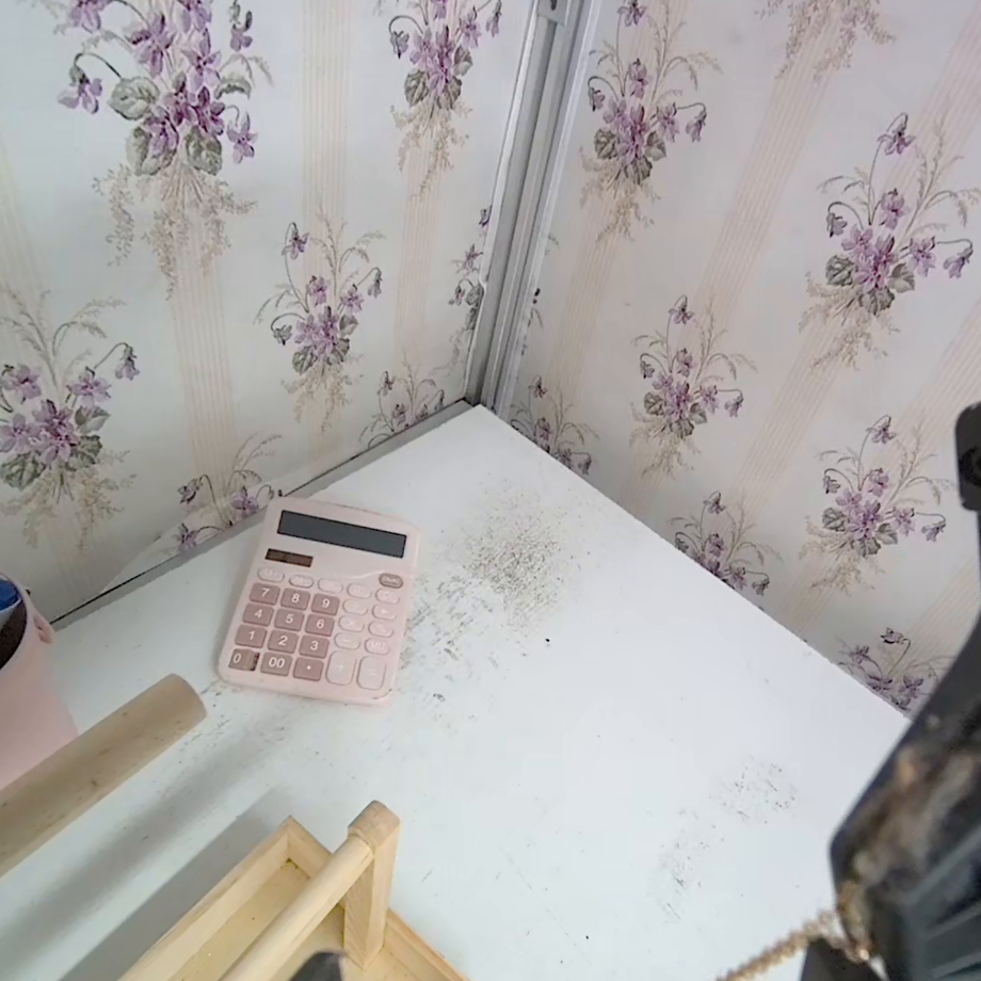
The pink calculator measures 0.121 metres across.
